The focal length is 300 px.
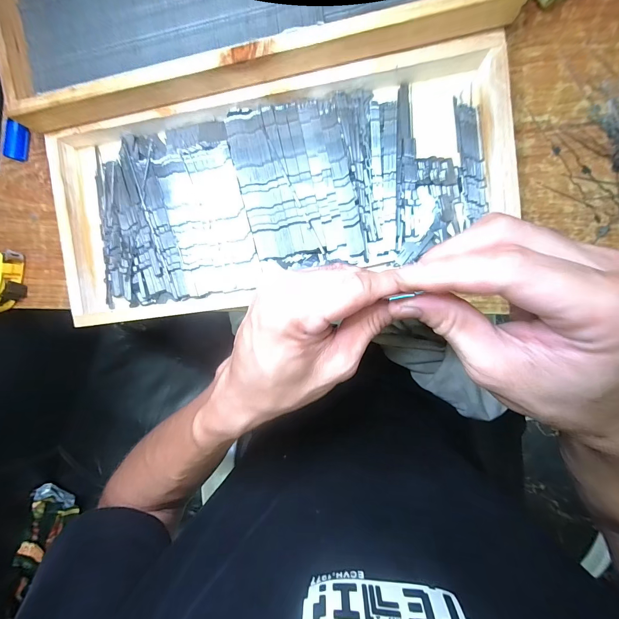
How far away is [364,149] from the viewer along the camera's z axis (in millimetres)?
279

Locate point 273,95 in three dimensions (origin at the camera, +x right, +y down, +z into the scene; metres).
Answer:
(-0.032, -0.196, 0.275)

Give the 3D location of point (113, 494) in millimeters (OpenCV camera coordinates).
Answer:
(-182, 171, 280)

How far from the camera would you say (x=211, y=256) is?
30.4 cm

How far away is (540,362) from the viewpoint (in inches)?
5.32

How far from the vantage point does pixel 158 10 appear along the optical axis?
0.265 m

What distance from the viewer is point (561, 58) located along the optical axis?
27.2 centimetres

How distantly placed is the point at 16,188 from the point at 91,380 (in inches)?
21.25

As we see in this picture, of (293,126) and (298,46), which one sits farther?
(293,126)

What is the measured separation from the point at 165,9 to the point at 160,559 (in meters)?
0.452

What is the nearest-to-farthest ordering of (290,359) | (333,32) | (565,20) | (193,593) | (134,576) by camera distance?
(290,359) → (193,593) → (134,576) → (333,32) → (565,20)

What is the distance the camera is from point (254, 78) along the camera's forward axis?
0.258 metres

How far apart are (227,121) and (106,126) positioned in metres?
0.117

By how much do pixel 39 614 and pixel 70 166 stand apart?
0.371 m

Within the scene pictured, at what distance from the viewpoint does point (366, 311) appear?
0.602 feet

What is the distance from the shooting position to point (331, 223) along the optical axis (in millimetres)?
285

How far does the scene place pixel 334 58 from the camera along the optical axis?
25.4cm

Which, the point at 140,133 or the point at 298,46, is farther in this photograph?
the point at 140,133

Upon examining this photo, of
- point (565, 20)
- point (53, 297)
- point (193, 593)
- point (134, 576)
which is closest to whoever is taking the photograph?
point (193, 593)

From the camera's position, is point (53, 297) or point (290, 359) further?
point (53, 297)

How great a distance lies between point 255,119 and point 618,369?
31.9cm

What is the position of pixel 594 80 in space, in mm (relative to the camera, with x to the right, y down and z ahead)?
(255, -205, 270)

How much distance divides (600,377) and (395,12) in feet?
0.949
